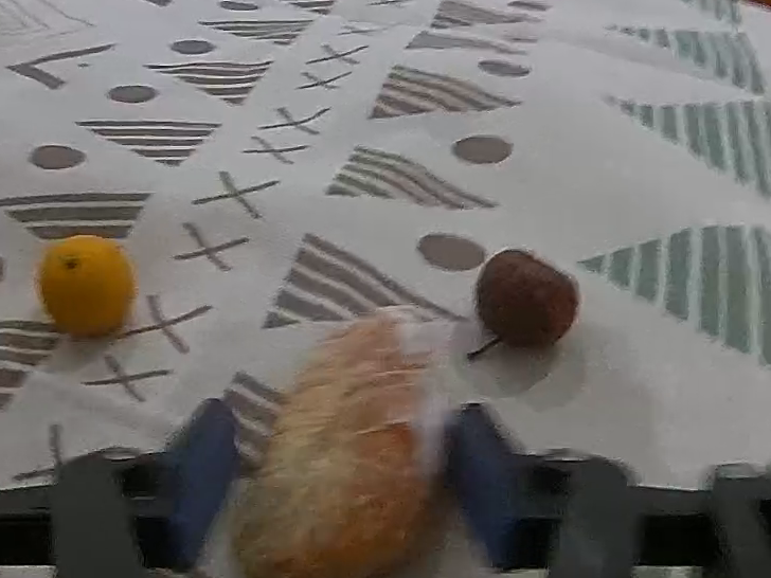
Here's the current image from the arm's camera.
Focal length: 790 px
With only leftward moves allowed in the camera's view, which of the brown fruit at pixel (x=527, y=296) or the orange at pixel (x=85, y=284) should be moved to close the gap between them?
the brown fruit

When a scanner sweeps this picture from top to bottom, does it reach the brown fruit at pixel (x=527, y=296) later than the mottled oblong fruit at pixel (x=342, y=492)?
no

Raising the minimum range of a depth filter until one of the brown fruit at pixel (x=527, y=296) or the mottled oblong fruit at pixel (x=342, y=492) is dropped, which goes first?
the mottled oblong fruit

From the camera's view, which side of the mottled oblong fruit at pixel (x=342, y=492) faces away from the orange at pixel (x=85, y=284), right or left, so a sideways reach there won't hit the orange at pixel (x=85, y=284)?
right

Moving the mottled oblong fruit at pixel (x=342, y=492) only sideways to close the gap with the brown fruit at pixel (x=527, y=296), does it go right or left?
right

